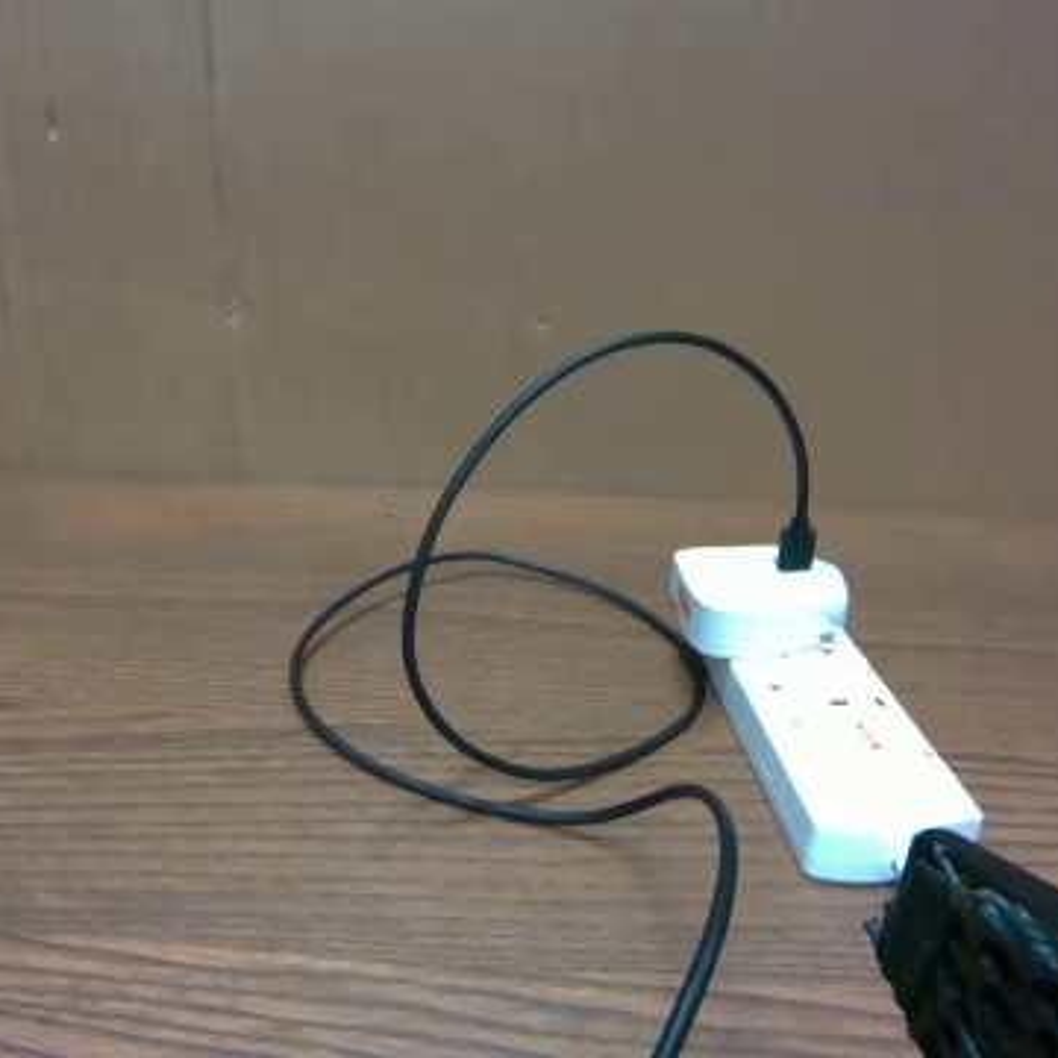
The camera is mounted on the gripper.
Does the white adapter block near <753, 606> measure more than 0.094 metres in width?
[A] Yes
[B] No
[B]
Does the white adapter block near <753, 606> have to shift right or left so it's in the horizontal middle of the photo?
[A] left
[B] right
[A]
